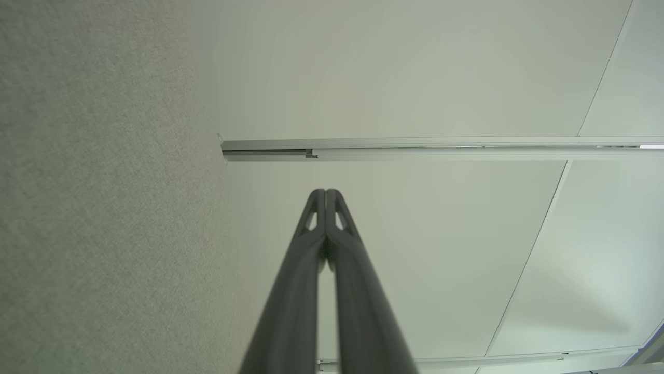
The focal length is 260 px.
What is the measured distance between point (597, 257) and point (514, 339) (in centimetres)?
51.8

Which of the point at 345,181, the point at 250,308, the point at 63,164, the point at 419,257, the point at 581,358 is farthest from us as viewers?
the point at 581,358

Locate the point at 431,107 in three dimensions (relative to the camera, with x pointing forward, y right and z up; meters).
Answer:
(0.686, 0.268, 0.185)

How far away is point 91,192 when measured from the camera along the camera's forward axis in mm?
164

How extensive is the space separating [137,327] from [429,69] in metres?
0.72

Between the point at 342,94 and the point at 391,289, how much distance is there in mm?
748

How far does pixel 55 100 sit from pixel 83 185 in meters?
0.05

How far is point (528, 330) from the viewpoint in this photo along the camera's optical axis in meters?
1.09

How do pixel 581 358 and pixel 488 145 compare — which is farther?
pixel 581 358

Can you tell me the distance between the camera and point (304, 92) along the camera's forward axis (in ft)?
2.17

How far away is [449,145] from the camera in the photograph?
28.68 inches

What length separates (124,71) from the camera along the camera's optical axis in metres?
0.20

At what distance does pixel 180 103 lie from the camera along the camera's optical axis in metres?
0.28

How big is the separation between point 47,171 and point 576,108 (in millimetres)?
1041

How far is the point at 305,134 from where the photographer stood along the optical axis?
714 millimetres

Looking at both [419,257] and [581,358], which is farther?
[581,358]

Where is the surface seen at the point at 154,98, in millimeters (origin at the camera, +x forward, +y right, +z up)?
(236, -168, 73)

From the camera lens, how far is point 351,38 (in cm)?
60.8

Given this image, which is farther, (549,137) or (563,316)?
(563,316)

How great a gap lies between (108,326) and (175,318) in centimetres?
8.5

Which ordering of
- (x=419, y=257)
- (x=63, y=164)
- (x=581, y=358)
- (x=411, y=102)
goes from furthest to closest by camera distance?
(x=581, y=358) > (x=419, y=257) > (x=411, y=102) > (x=63, y=164)

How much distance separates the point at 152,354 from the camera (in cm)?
21.5

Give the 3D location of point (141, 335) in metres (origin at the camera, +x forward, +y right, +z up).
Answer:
(0.203, -0.159, -0.134)
